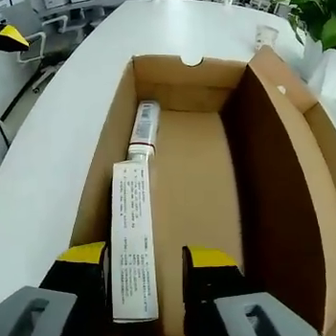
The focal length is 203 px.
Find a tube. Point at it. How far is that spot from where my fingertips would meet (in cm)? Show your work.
Where the fingertips would meet: pixel (162, 234), depth: about 12.8 cm
Tube: pixel (144, 126), depth: about 23.6 cm
Forward = object depth - fingertip depth = 23.6 - 12.8 = 10.8 cm
Right of the fingertips: about -1.4 cm
Down from the fingertips: about -8.6 cm
Distance = sqrt(forward^2 + right^2 + down^2) = sqrt(10.8^2 + (-1.4)^2 + (-8.6)^2) = 13.9 cm
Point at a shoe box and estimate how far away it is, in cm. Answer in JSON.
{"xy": [280, 183], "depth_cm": 14.6}
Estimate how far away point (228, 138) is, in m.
0.255
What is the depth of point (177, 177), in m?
0.223
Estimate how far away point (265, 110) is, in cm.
18.1
